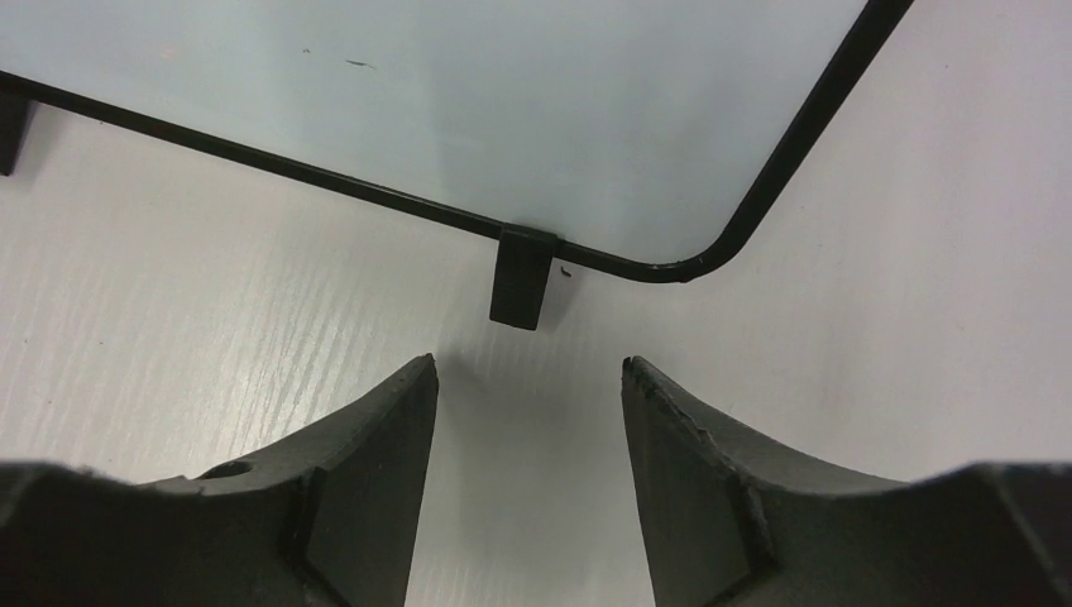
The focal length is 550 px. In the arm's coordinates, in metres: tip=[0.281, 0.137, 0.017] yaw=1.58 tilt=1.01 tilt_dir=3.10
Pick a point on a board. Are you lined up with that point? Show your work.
Board: at (522, 281)
Where the gripper would land if lowered straight down: (525, 367)
Error right in the picture ≈ -0.002 m
Error up in the picture ≈ 0.020 m
Picture right, in the arm's axes = (cos(yaw), sin(yaw)) = (cos(1.58), sin(1.58)) = (-0.009, 1.000)
Picture up, in the arm's axes = (-sin(yaw), cos(yaw)) = (-1.000, -0.009)
Move = error right × picture right + error up × picture up = -0.002 × (-0.009, 1.000) + 0.020 × (-1.000, -0.009) = (-0.020, -0.002) m
New position = tip + move = (0.281, 0.137) + (-0.020, -0.002) = (0.261, 0.135) m
Distance to move = √((-0.020)² + (-0.002)²) = 0.02010 m
Lined up (within 0.02 m)? 0.02010 ≥ 0.02, so no
